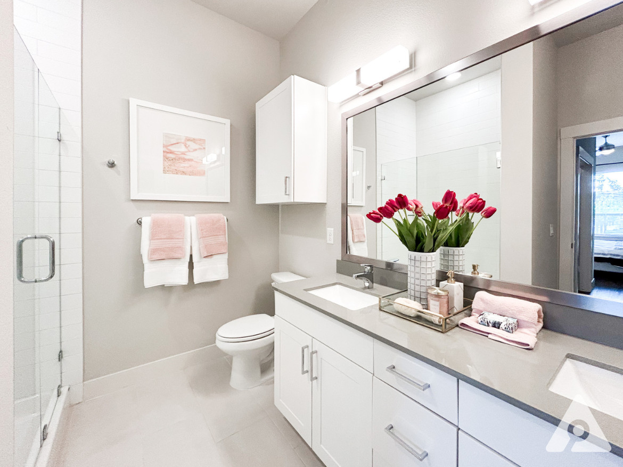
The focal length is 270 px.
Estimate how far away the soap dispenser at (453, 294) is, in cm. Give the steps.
Edges: (448, 271), (461, 309)
True span ≈ 16.7 cm
Apparent span = √((461 − 448)² + (309 − 271)²) = 40 px
Distance from the camera = focal length × true span ÷ apparent span = 270 × 16.7 ÷ 40 = 112.7 cm
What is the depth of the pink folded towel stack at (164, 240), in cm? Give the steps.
Edges: (166, 213), (166, 259)
True span ≈ 32.1 cm
Apparent span = 259 − 213 = 46 px
Distance from the camera = focal length × true span ÷ apparent span = 270 × 32.1 ÷ 46 = 188.4 cm
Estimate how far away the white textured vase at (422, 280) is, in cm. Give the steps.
Edges: (428, 252), (427, 308)
True span ≈ 24.6 cm
Apparent span = √((428 − 427)² + (308 − 252)²) = 56 px
Distance from the camera = focal length × true span ÷ apparent span = 270 × 24.6 ÷ 56 = 118.6 cm
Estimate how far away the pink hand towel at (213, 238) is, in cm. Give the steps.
Edges: (209, 214), (209, 256)
True span ≈ 32.5 cm
Apparent span = 256 − 214 = 42 px
Distance from the camera = focal length × true span ÷ apparent span = 270 × 32.5 ÷ 42 = 208.9 cm
